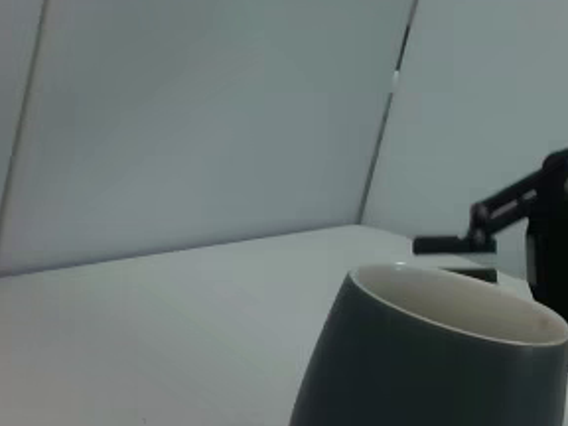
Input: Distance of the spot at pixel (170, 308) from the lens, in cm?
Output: Roughly 65.8cm
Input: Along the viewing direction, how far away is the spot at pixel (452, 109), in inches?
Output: Roughly 39.0in
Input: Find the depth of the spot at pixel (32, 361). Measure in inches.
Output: Roughly 21.1in
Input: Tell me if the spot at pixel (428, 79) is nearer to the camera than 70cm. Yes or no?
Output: No
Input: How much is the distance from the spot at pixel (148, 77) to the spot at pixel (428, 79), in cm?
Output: Roughly 37.1cm
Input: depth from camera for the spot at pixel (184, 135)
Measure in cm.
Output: Roughly 73.6cm
